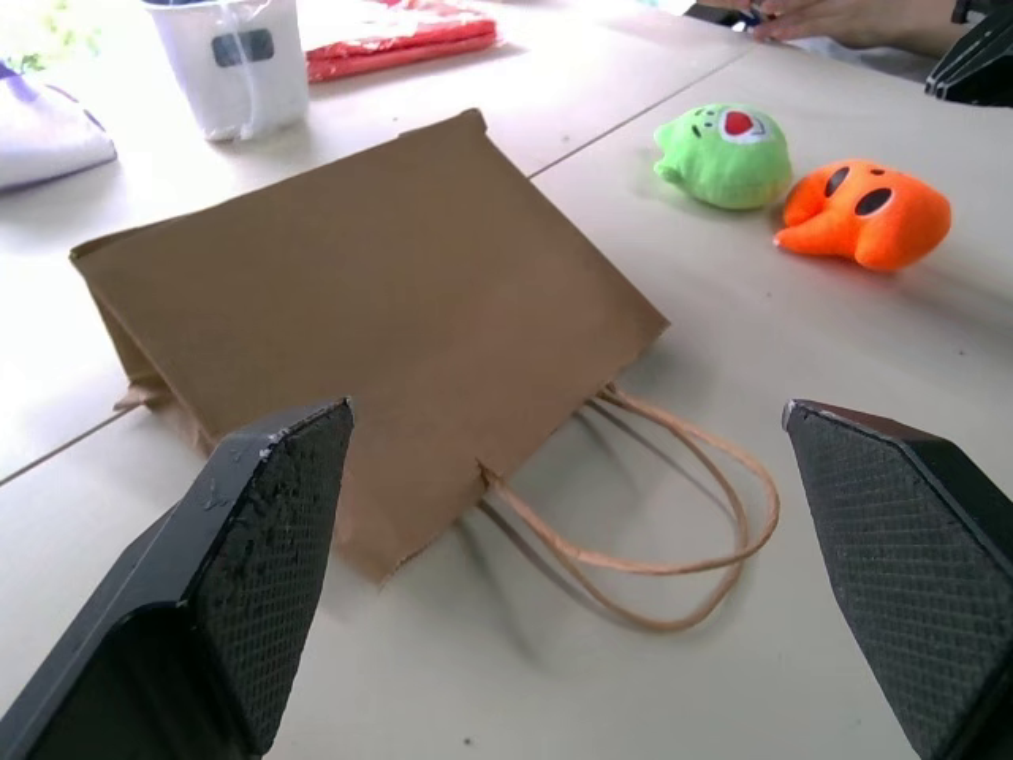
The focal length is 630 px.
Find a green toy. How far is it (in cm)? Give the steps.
Position in the image: (725, 151)
Opposite edges: (663, 157), (789, 157)
Apparent span = 789 - 663 = 126 px
Actual span ≈ 8.1 cm
Depth = focal length · actual span / apparent span = 630 · 8.1 / 126 = 40.5 cm
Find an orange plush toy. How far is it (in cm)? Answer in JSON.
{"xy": [863, 212], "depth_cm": 36.5}
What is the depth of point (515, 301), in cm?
28.8
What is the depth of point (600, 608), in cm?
22.6
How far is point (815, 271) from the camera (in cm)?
38.1
